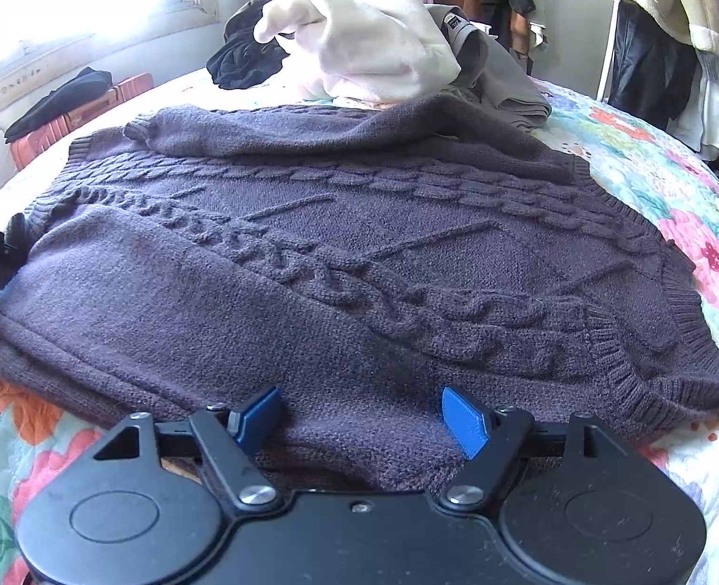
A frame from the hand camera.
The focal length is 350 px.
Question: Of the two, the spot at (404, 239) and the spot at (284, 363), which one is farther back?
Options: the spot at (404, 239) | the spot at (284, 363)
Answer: the spot at (404, 239)

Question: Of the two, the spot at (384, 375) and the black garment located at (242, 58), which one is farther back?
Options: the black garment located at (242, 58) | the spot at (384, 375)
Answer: the black garment located at (242, 58)

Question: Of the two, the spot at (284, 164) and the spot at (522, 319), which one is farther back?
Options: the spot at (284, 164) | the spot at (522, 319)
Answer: the spot at (284, 164)

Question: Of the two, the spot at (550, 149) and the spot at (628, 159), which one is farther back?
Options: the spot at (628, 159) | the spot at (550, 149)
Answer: the spot at (628, 159)

